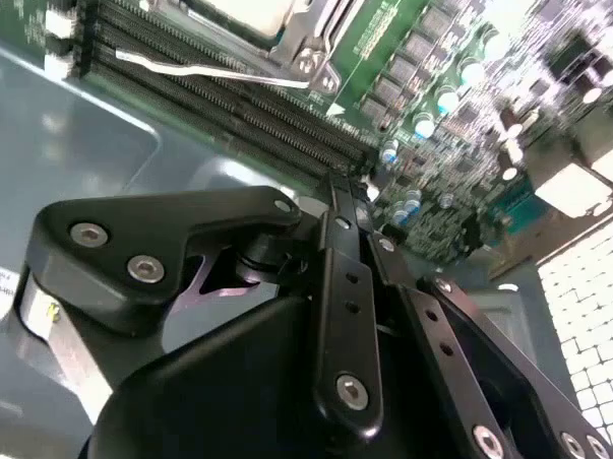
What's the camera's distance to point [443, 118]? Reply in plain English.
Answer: Looks like 0.176 metres.
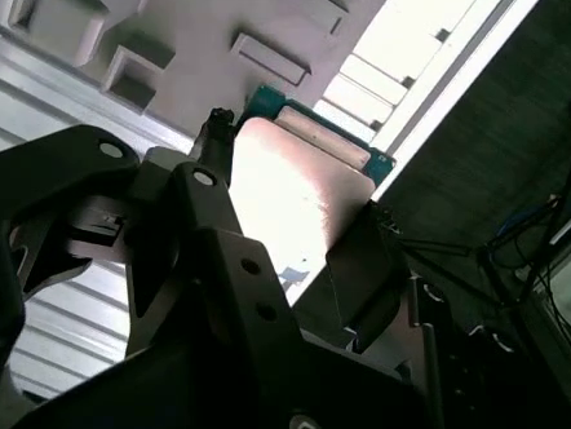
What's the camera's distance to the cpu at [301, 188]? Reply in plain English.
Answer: Looks like 0.144 metres.
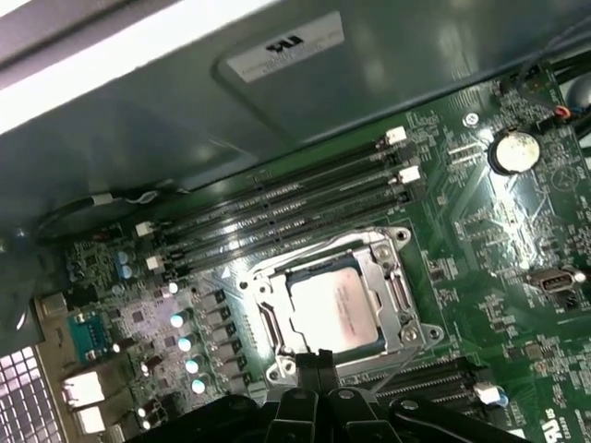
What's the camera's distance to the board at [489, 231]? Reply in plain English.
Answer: Looks like 0.190 metres.
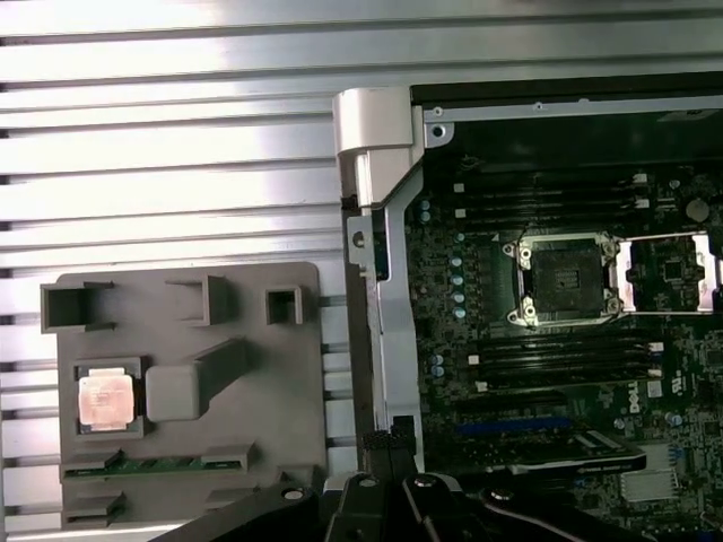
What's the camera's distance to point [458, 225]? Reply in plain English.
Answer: Looks like 0.360 metres.
